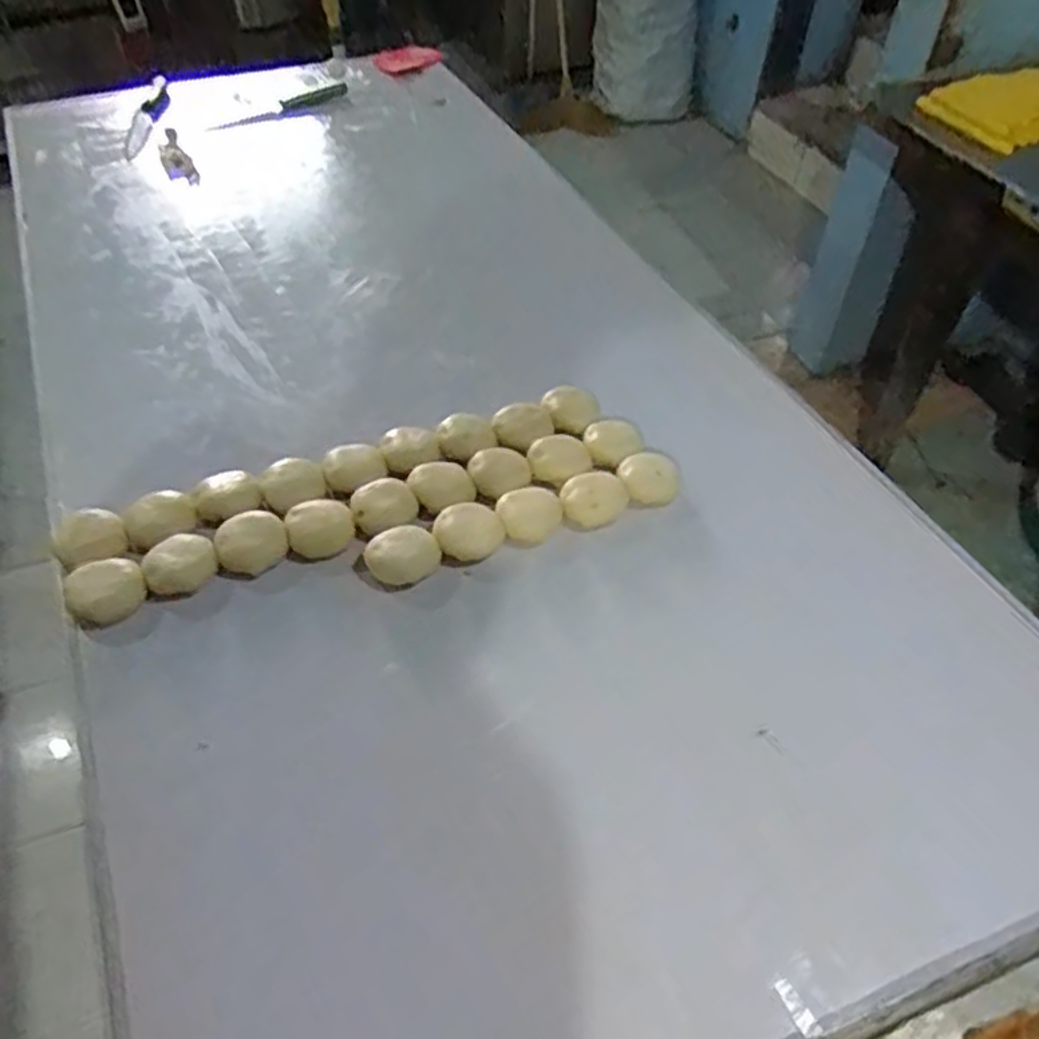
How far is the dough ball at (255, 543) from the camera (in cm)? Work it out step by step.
Opposite edges: (213, 543), (288, 543)
Physical size ≈ 7.0 cm
Size in the image = 288 − 213 = 75 px
Focal length ≈ 820 px
Distance from the camera = focal length × physical size ÷ size in the image = 820 × 7.0 ÷ 75 = 76.5 cm
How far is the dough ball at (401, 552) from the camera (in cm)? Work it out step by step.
Opposite edges: (362, 555), (441, 555)
Physical size ≈ 7.4 cm
Size in the image = 441 − 362 = 79 px
Distance from the camera = focal length × physical size ÷ size in the image = 820 × 7.4 ÷ 79 = 76.8 cm
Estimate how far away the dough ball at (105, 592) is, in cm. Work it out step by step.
Opposite edges: (63, 592), (147, 592)
Physical size ≈ 7.4 cm
Size in the image = 147 − 63 = 84 px
Distance from the camera = focal length × physical size ÷ size in the image = 820 × 7.4 ÷ 84 = 72.2 cm
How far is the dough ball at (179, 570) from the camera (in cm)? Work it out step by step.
Opposite edges: (140, 565), (218, 565)
Physical size ≈ 7.0 cm
Size in the image = 218 − 140 = 78 px
Distance from the camera = focal length × physical size ÷ size in the image = 820 × 7.0 ÷ 78 = 73.6 cm
